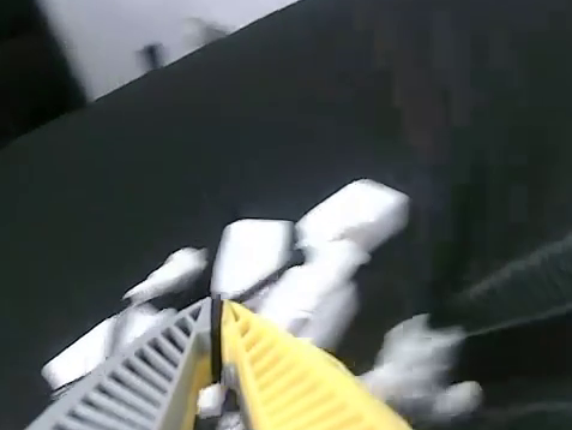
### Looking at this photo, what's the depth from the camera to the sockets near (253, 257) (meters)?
0.277 m

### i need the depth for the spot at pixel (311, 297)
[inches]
10.0 in

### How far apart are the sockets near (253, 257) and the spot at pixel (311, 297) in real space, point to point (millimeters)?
40 mm

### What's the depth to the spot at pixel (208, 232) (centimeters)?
32.2 cm

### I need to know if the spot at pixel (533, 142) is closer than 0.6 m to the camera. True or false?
true

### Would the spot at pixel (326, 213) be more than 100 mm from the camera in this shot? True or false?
true

